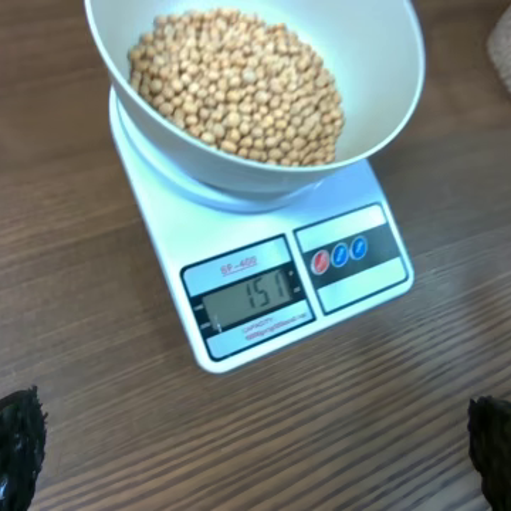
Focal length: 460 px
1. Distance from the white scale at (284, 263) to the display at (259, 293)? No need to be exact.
Approximately 1 in.
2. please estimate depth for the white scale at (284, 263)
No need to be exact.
Approximately 11 in.
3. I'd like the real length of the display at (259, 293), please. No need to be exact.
Approximately 2 in.
